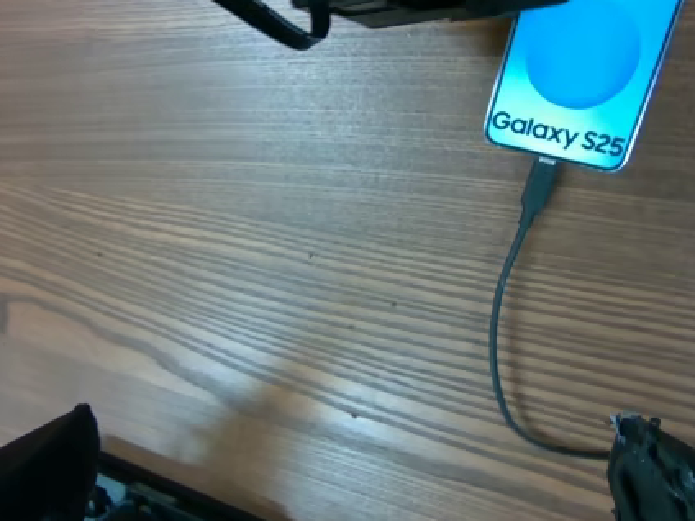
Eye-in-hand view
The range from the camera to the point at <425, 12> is 192 mm.
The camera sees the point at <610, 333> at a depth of 276 mm.
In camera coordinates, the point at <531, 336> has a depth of 294 mm.
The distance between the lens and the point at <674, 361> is 264 mm.
